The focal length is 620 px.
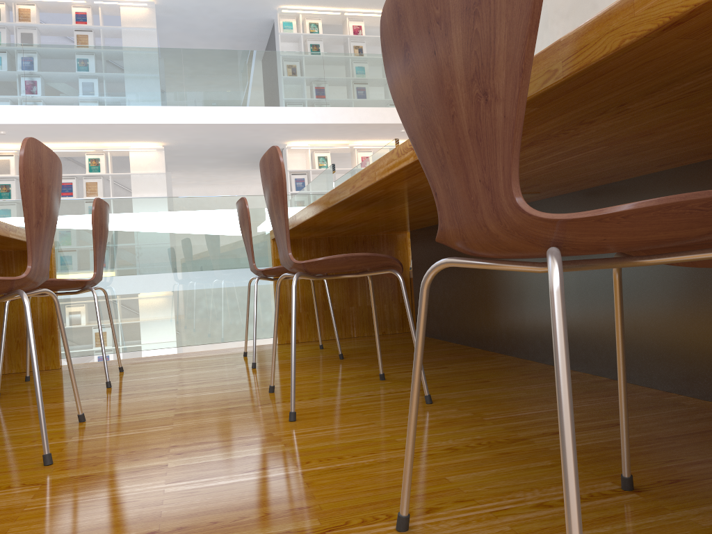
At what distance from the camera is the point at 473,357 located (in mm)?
2372

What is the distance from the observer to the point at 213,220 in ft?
10.5

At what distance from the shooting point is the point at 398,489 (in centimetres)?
100

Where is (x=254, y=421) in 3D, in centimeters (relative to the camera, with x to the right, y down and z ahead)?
(-25, 39, 154)

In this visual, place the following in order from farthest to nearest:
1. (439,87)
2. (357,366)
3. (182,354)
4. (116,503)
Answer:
(182,354)
(357,366)
(116,503)
(439,87)

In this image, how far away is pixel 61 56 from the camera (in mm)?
7412

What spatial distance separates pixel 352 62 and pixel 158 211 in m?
5.86

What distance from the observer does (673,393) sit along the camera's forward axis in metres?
1.54

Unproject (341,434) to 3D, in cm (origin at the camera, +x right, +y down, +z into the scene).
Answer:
(-3, 37, 136)

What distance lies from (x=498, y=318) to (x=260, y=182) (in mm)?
10817

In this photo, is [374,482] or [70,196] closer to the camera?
[374,482]

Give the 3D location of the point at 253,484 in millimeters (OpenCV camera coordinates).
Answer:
(-177, 377, 1066)

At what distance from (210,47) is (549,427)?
10490 mm

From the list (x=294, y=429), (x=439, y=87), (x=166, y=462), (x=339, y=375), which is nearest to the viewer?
(x=439, y=87)

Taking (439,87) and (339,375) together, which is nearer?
(439,87)

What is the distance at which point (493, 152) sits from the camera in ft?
1.93

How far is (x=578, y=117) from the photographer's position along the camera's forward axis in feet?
2.93

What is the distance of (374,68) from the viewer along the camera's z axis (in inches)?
332

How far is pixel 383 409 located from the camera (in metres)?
1.57

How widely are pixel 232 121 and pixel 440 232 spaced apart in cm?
747

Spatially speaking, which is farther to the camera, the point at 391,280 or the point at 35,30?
the point at 35,30

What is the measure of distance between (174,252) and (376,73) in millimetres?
6006

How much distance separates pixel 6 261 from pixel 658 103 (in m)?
2.79
